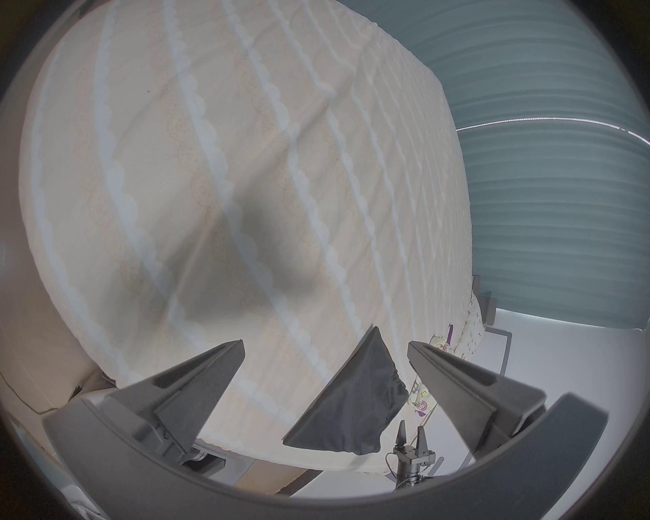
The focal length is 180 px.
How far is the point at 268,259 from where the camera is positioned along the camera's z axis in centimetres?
15.0

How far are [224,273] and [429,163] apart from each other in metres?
0.485

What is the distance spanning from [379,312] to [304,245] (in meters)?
0.176

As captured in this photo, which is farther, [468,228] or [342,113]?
[468,228]

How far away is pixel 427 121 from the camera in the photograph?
375 millimetres

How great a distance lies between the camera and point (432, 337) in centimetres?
52.1

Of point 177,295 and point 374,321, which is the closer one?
point 177,295

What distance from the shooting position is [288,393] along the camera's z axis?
174 millimetres

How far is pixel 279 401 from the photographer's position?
0.167 metres

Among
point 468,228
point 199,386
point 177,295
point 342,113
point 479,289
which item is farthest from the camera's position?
point 479,289

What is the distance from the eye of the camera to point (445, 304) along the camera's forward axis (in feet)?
1.880

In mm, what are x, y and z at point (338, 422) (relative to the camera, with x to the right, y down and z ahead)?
(22, 257, 217)

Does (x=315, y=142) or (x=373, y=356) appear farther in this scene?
(x=373, y=356)

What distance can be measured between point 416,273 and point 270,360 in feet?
1.058

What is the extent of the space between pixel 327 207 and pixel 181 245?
0.463ft

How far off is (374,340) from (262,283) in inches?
7.88

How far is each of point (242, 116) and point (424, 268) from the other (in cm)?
42.3

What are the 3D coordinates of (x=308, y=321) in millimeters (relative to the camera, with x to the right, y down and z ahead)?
(-17, 65, 183)

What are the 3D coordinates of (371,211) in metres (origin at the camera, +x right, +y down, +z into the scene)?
(0.065, -0.067, 0.232)

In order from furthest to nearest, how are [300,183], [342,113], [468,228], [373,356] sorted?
1. [468,228]
2. [373,356]
3. [342,113]
4. [300,183]

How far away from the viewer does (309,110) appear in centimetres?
15.3

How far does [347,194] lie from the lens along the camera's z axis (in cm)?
20.1

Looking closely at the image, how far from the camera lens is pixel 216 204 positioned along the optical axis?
0.117 meters
